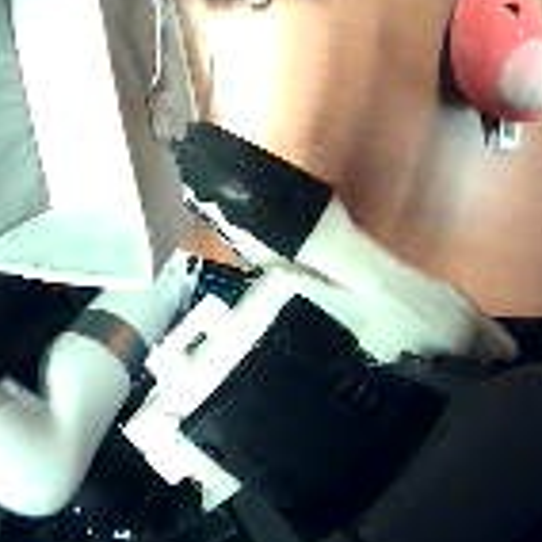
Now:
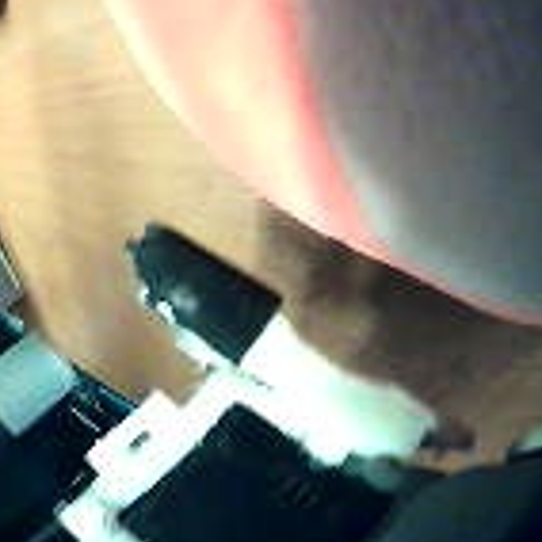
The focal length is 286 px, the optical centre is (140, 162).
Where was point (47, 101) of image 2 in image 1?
[347, 51]
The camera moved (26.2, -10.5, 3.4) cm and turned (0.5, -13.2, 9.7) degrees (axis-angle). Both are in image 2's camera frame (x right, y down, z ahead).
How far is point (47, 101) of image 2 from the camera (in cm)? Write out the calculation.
Match in image 1: (347, 51)
Lens distortion: too large to triangulate
Depth: about 13.7 cm
